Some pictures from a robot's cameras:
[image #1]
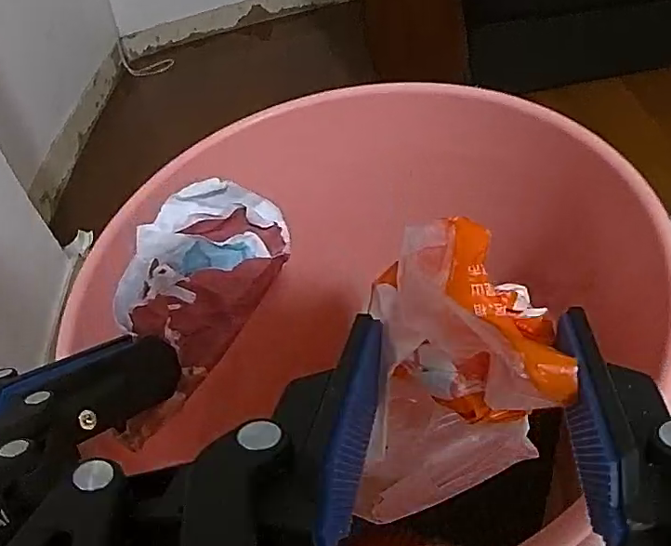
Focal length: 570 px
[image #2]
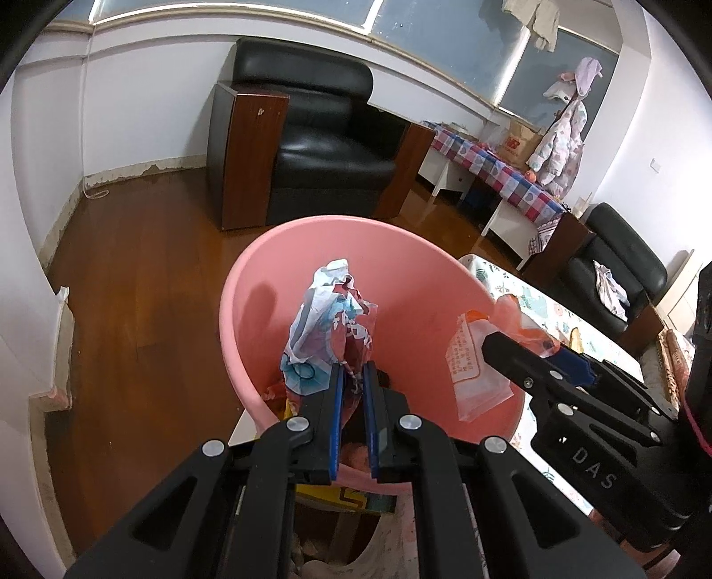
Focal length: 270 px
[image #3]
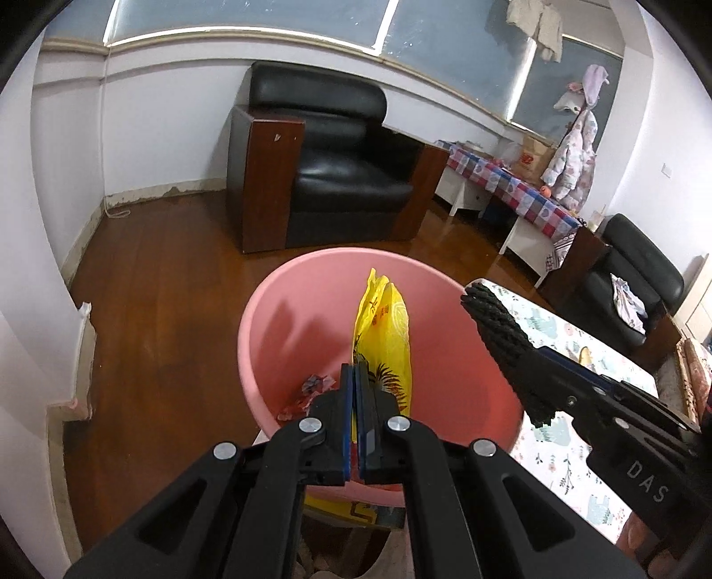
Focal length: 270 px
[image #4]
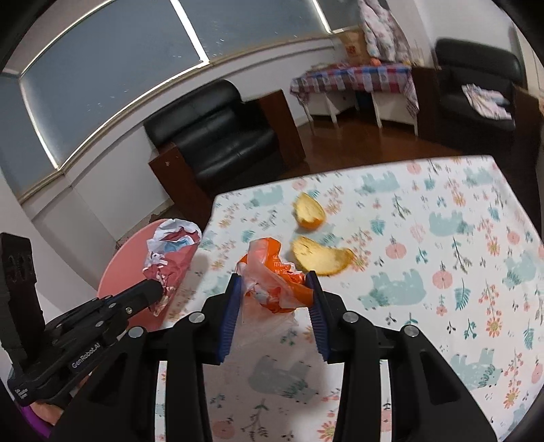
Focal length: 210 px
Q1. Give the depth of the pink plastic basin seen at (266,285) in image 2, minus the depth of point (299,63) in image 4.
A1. -155.4 cm

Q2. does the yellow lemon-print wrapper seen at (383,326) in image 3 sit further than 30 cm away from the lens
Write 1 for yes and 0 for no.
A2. 0

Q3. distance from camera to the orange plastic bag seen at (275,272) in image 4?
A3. 11.3 cm

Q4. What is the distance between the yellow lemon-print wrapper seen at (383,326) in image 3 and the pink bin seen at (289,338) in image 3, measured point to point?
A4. 14.1 cm

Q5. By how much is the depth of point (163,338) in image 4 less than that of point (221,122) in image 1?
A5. 124.7 cm

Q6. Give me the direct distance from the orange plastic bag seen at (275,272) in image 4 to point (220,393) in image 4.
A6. 15.0 cm

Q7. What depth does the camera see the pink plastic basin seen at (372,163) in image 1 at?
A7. 27.6 cm

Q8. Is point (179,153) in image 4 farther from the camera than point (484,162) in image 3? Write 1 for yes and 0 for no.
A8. 0

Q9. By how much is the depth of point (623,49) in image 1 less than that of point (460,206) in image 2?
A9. 105.2 cm

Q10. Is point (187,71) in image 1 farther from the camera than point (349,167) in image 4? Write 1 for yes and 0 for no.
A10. 1

